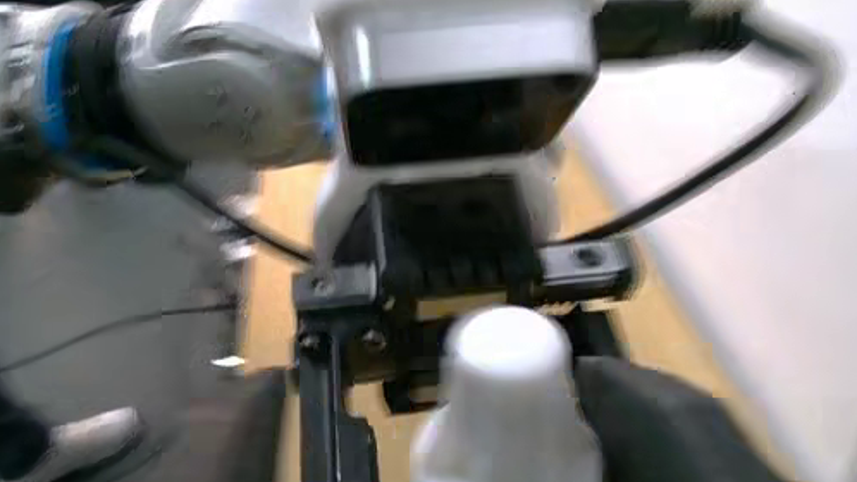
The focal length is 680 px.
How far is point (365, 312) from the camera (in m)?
0.156
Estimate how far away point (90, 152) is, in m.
0.262
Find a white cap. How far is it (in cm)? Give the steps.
Position in the image: (506, 460)
Edge pixels: (412, 462), (601, 462)
Apparent size = 601 - 412 = 189 px
Actual size: about 2.3 cm
Depth = focal length * actual size / apparent size = 680 * 2.3 / 189 = 8.3 cm
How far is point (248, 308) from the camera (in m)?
0.476
